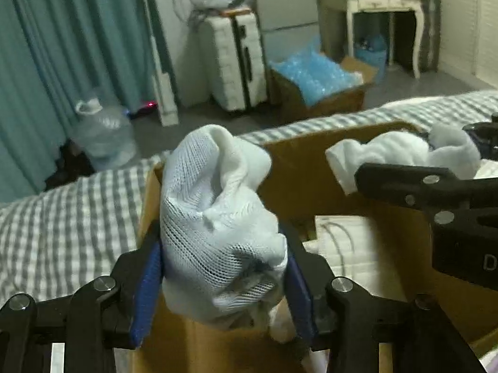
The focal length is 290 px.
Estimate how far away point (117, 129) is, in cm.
140.2
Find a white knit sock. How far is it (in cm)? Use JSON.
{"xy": [219, 216], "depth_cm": 9.8}
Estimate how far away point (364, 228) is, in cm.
22.3
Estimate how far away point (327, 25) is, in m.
1.81
